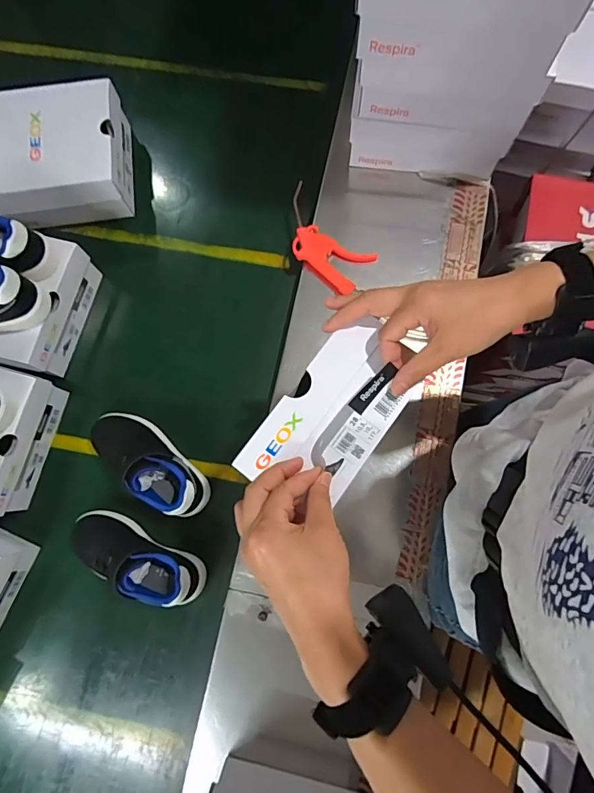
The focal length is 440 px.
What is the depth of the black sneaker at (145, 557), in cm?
57.5
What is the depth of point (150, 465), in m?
0.56
